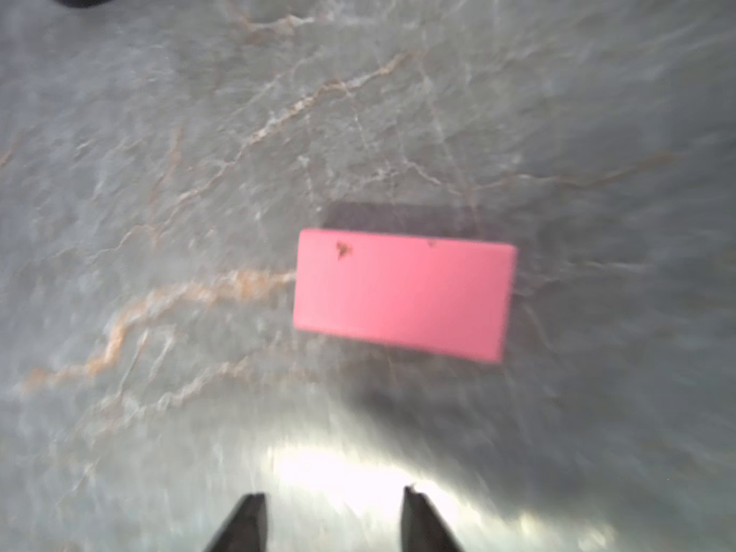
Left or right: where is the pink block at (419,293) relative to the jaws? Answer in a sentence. To line up with the pink block at (419,293), the gripper must shift right.
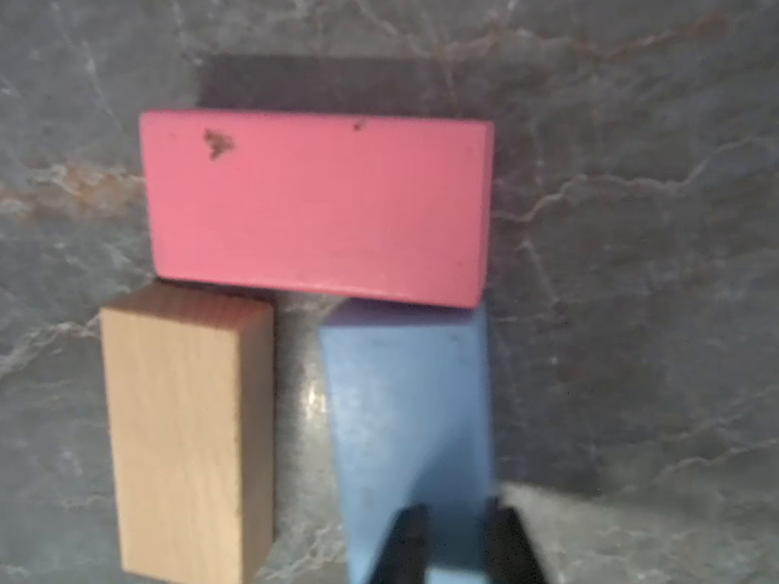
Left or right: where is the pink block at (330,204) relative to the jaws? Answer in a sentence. To line up with the pink block at (330,204), the gripper must shift left.
